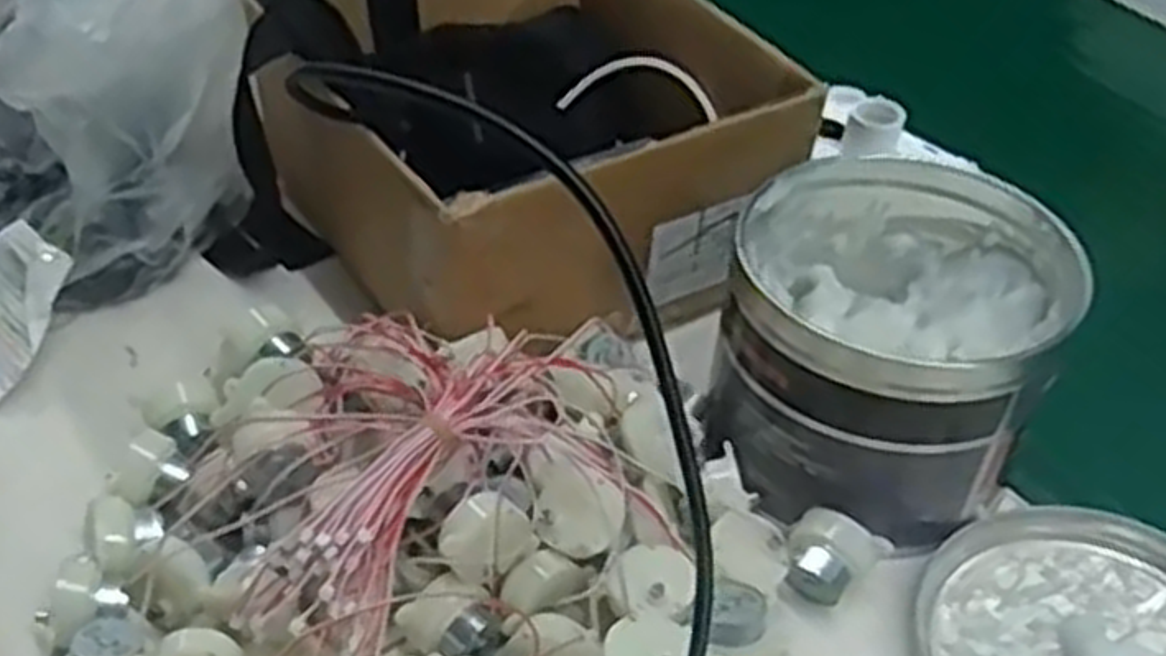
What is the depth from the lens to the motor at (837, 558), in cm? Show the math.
Opposite edges: (791, 591), (859, 524)
Actual size across the line of sight ≈ 3.7 cm
Size in the image = √((859 - 791)² + (591 - 524)²) = 95 px
Focal length ≈ 1220 px
Distance from the camera = focal length · actual size / size in the image = 1220 · 3.7 / 95 = 47.5 cm
